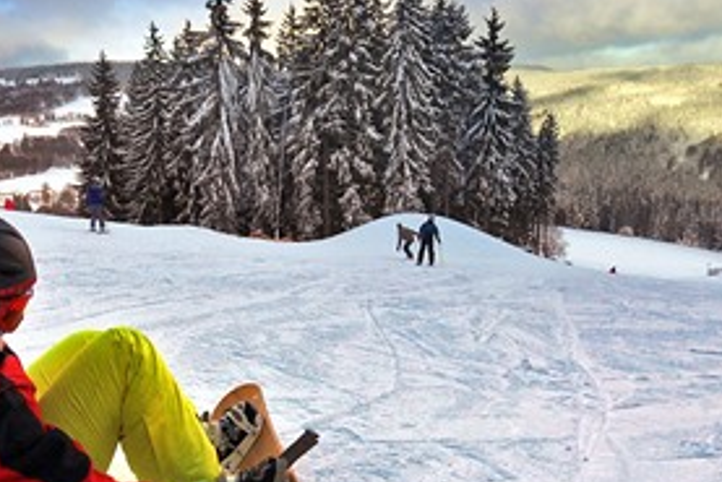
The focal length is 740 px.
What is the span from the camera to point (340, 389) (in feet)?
17.9

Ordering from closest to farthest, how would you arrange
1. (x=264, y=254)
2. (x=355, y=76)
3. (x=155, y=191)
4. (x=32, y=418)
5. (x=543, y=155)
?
(x=32, y=418)
(x=264, y=254)
(x=355, y=76)
(x=155, y=191)
(x=543, y=155)

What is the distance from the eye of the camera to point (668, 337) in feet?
25.9

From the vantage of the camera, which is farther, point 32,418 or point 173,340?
point 173,340

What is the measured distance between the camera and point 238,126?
3894 centimetres

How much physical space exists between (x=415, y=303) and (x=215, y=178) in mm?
30043

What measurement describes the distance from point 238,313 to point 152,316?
3.07 feet

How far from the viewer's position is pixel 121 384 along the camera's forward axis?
2629 mm

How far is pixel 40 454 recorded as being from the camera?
195cm

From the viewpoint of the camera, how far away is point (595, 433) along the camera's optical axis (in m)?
4.86

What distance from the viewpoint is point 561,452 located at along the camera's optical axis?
4.50 m

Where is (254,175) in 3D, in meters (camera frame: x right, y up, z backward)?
(-5.79, 3.45, -39.57)

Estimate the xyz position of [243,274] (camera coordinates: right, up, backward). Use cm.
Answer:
(-188, -54, -1165)

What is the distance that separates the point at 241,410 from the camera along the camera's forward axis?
11.4 ft

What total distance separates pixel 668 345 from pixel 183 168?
38575 mm

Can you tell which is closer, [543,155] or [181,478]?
[181,478]

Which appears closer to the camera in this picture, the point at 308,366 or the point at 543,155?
the point at 308,366

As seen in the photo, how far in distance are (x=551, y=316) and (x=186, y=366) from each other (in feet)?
15.8

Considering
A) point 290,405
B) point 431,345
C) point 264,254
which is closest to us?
point 290,405

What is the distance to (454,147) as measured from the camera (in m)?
45.3

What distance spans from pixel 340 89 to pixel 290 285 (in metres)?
28.7

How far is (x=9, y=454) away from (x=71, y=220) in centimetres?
2426

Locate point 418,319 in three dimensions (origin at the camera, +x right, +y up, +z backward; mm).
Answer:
(632, -898, -8511)
